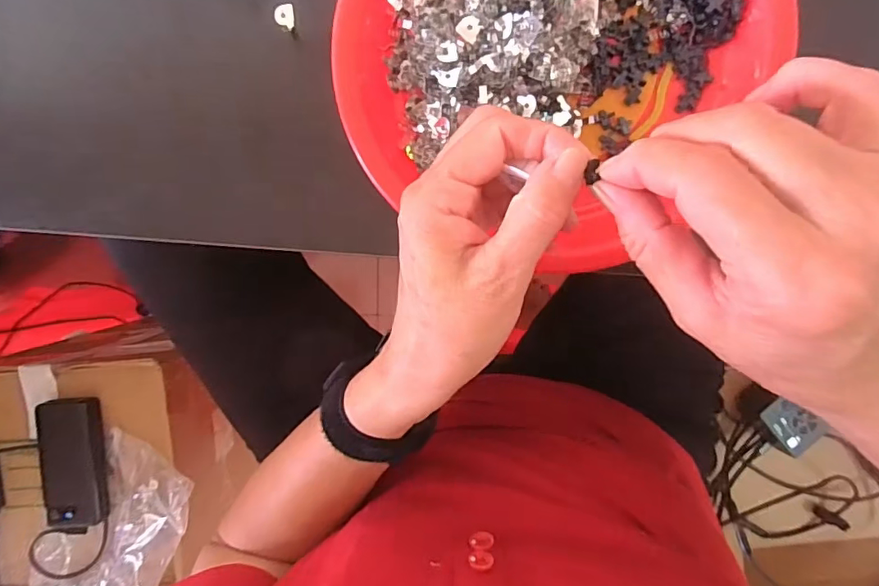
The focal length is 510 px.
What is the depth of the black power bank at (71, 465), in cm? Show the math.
Edges: (67, 397), (79, 532)
Physical size: about 16.5 cm
Size in pixels = sqrt((79 - 67)^2 + (532 - 397)^2) = 136 px
Distance from the camera = focal length * physical size / size in pixels = 510 * 16.5 / 136 = 61.9 cm
